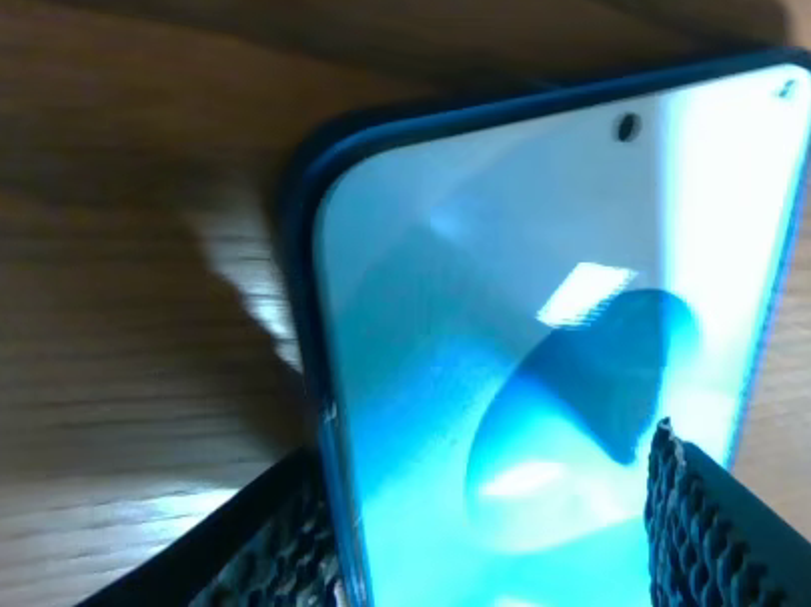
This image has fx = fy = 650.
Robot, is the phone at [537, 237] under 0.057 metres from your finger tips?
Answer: Yes.
